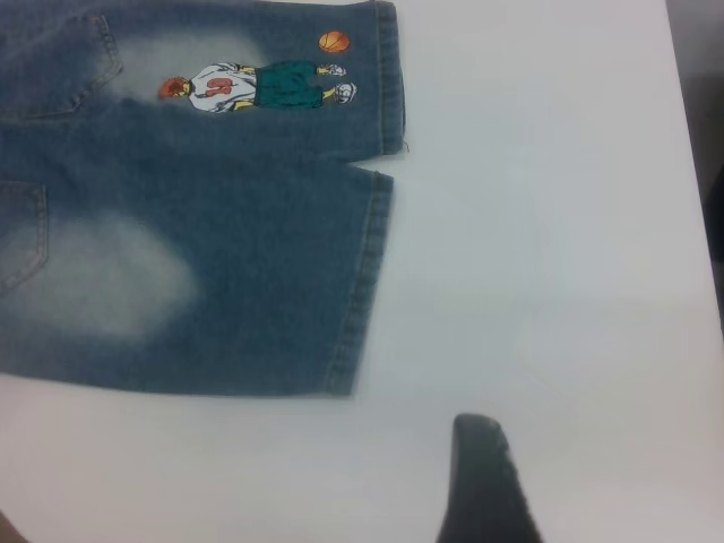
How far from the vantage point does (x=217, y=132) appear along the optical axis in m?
0.572

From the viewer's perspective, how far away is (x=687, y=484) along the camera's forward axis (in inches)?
15.87

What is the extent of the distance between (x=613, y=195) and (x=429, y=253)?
147 millimetres

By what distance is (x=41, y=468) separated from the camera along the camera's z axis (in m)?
0.425

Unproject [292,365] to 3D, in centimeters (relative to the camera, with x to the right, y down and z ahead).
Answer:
(-4.1, 5.8, 45.0)

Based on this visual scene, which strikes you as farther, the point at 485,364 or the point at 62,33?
the point at 62,33

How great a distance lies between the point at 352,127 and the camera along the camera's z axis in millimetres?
570

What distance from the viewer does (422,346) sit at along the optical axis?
1.488ft

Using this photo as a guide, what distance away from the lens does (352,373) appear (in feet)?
1.461

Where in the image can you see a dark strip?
(707, 136)

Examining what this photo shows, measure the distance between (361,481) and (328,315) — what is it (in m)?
0.115

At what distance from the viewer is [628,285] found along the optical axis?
0.473m

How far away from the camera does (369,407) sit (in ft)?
1.421

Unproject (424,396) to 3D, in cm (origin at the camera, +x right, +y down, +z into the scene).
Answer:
(4.4, 7.5, 43.6)

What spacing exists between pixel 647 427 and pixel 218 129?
392mm

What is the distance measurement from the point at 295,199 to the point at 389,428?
0.195 meters

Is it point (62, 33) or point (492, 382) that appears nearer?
point (492, 382)
